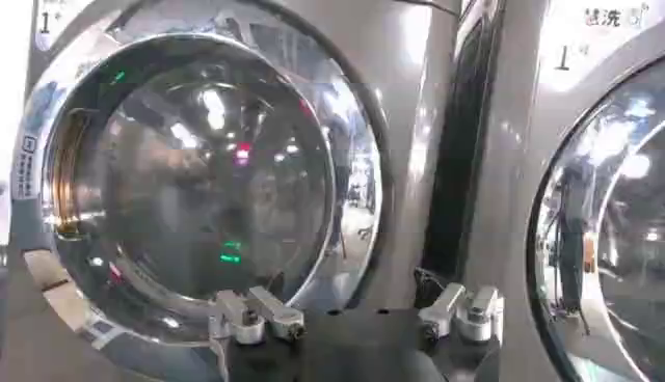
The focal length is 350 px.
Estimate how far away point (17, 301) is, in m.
0.542
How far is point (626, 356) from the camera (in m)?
0.437
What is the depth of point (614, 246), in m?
0.458
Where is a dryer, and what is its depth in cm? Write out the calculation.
Position in the image: (230, 132)
Endpoints: (11, 191), (430, 191)
Size in pixels = 430 − 11 = 419 px
True size ≈ 61.1 cm
Depth = focal length × true size ÷ size in pixels = 350 × 61.1 ÷ 419 = 51.0 cm
